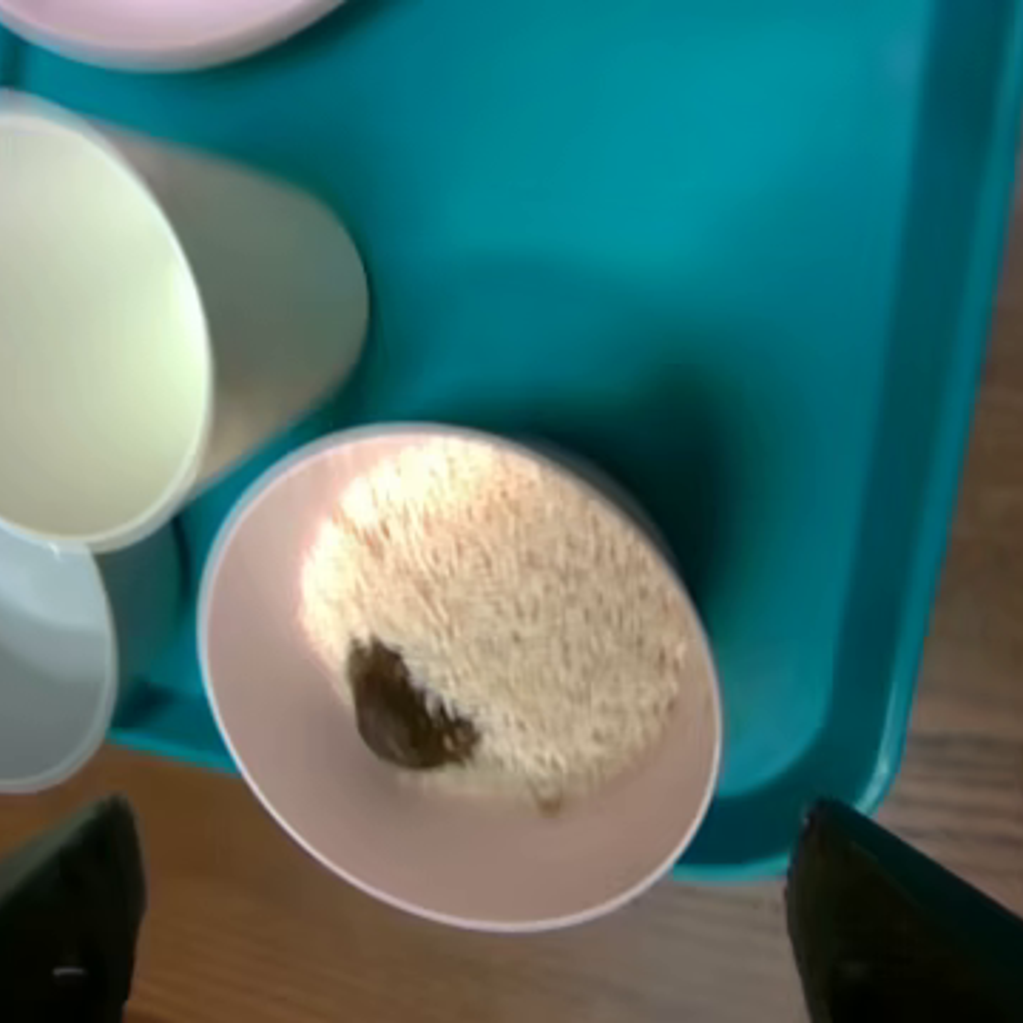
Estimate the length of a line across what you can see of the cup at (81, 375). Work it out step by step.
True span ≈ 7.6 cm
Edges: (30, 536), (155, 144)
Span in pixels = √((155 - 30)² + (536 - 144)²) = 411 px
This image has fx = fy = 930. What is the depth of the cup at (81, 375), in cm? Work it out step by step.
Depth = focal length · true span / span in pixels = 930 · 7.6 / 411 = 17.2 cm
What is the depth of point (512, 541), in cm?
22.3
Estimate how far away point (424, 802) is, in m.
0.240
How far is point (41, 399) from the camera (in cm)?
17.3
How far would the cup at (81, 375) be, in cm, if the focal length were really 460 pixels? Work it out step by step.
Depth = focal length · true span / span in pixels = 460 · 7.6 / 411 = 8.5 cm
